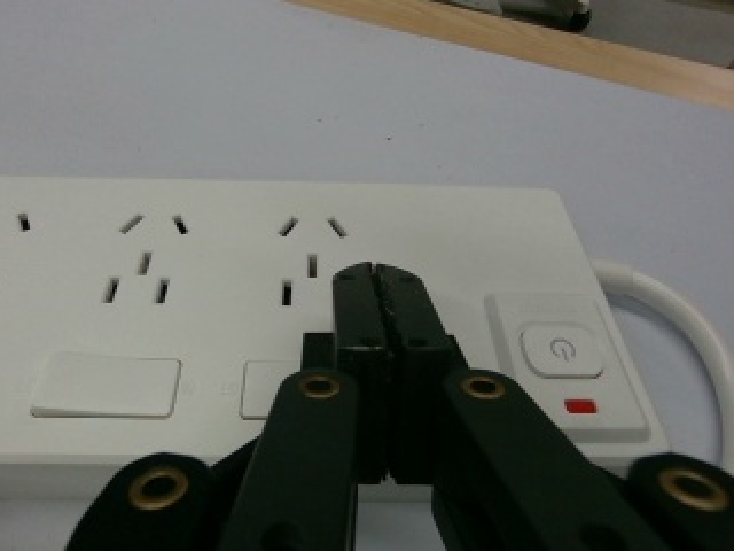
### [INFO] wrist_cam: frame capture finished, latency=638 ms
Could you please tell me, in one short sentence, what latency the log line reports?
The log line reports a latency of 638 ms.

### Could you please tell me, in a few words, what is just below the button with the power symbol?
A small red rectangle

### checking depth order, the point at <457, 501> or the round power button at <563, 347> nearer the camera?
The point at <457, 501>

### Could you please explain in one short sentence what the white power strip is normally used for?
It is normally used to supply electricity to several plugged-in devices at once.

### depth check: the point at <326, 99> vs the power strip at <198, 311>, which is farther
The point at <326, 99>

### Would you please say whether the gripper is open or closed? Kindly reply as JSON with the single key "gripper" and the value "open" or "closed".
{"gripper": "closed"}

